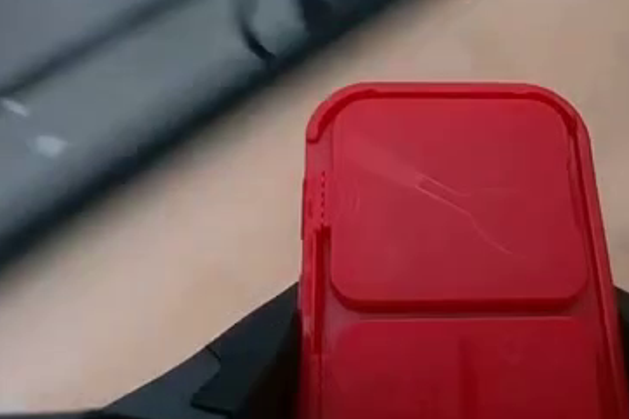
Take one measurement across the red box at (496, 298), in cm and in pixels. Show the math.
Real size ≈ 4.8 cm
Endpoints: (299, 298), (615, 298)
Size in the image = 615 − 299 = 316 px
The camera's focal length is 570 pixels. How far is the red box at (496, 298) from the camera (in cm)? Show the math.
Depth = focal length × real size / size in the image = 570 × 4.8 / 316 = 8.7 cm
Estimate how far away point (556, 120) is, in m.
0.097
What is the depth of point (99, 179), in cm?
28.2
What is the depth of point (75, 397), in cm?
24.1
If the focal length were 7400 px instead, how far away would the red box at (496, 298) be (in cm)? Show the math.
Depth = focal length × real size / size in the image = 7400 × 4.8 / 316 = 112.4 cm
